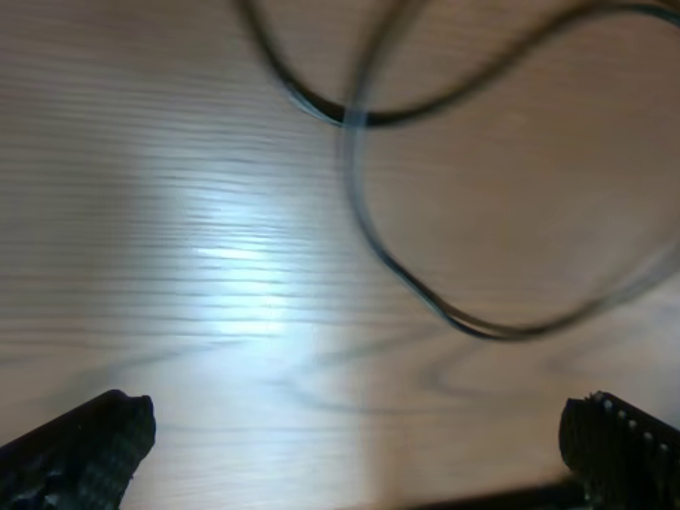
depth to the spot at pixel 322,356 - 26.8 cm
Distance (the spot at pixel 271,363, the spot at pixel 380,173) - 12.4 cm
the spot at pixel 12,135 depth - 17.4 cm
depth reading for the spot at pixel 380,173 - 21.4 cm
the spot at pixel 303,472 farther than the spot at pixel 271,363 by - 6.2 cm
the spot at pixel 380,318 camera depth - 26.2 cm
